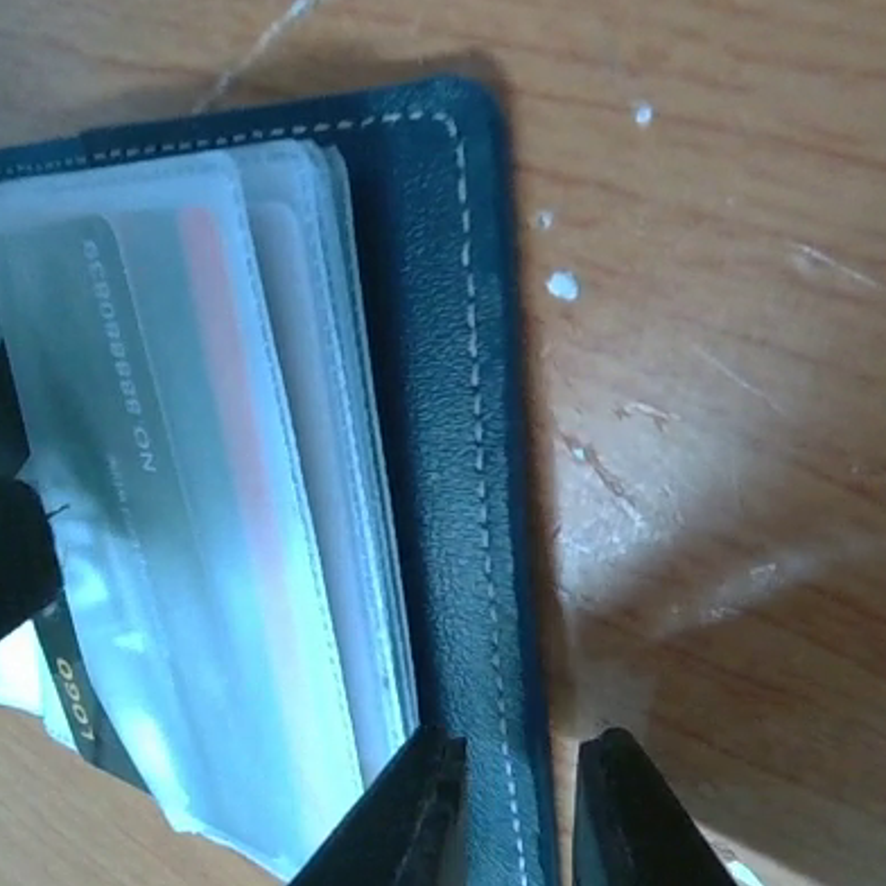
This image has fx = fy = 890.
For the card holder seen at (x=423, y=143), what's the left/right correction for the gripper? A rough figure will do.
Something like 1 cm left.
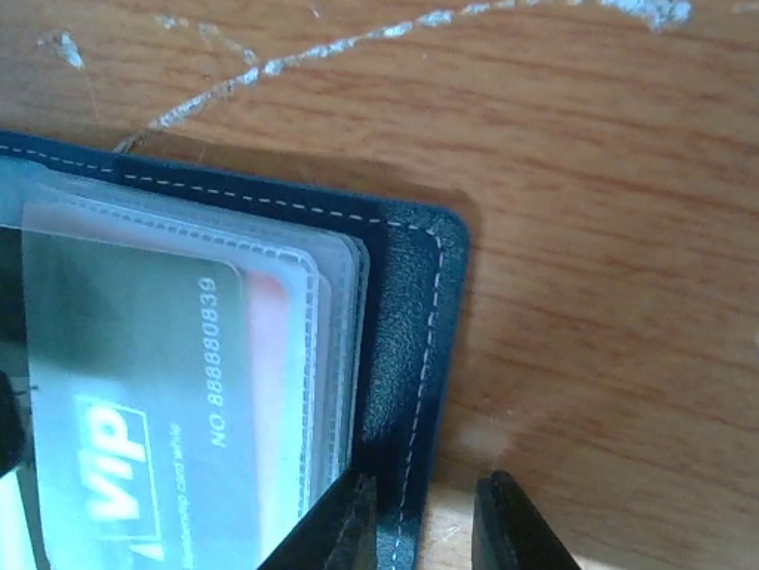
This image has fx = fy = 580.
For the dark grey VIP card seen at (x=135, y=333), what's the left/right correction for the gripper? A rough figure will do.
Something like 5 cm left.
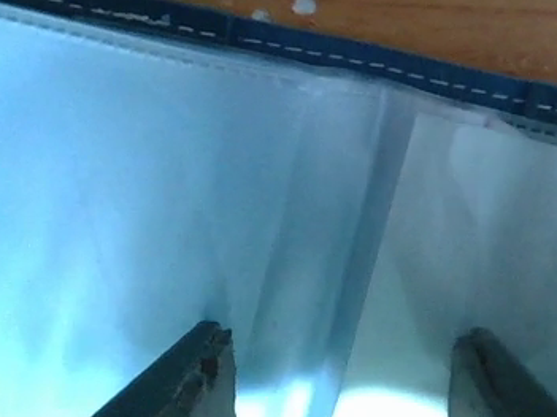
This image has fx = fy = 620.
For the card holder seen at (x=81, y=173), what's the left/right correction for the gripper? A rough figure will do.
Something like 4 cm left.
